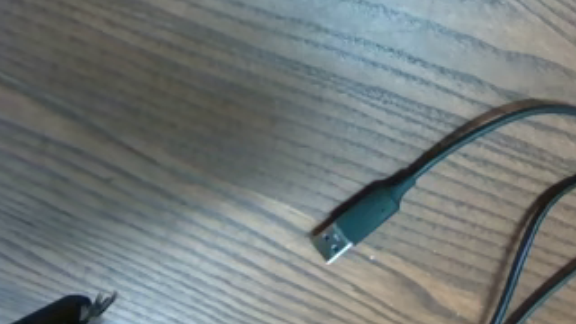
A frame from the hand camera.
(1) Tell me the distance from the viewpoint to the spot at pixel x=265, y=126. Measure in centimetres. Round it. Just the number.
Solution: 23
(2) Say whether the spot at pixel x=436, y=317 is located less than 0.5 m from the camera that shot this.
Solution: yes
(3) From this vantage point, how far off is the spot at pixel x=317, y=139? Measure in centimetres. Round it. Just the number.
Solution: 24
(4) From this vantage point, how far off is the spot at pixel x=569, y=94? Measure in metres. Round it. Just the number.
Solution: 0.24
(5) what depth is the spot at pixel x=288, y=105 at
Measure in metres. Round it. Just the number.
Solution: 0.23
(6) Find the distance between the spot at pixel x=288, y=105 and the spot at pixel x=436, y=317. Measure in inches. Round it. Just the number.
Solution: 5
